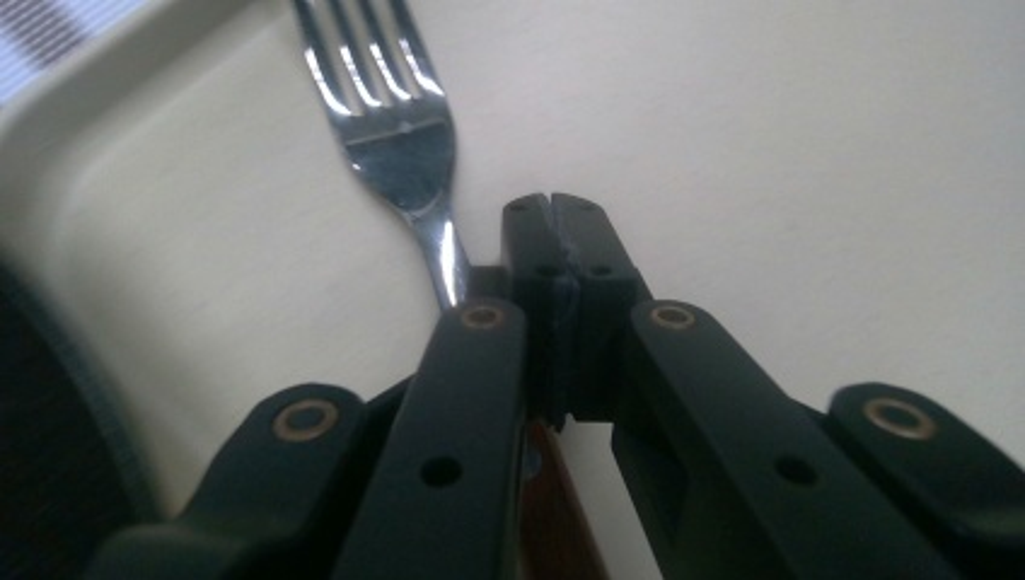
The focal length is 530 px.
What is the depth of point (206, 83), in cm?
11.0
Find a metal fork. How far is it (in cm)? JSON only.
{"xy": [400, 146], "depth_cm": 11.1}
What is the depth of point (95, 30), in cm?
11.0
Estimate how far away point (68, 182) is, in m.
0.103
